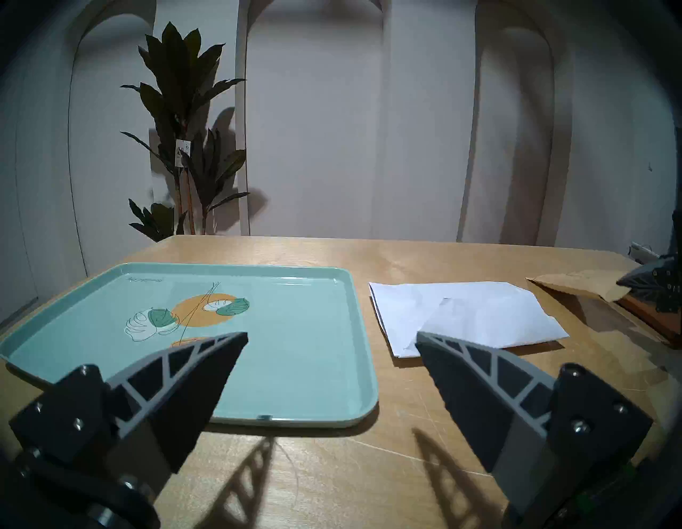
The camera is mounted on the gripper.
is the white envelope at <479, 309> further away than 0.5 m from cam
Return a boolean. false
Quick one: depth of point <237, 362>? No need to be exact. I'd say 0.2 m.
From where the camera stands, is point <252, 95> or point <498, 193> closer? Point <252, 95> is nearer.
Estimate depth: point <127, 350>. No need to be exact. It's about 0.2 m away.
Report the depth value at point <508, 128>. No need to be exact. The depth is 1.6 m.
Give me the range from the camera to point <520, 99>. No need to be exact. 1.5 m or so.
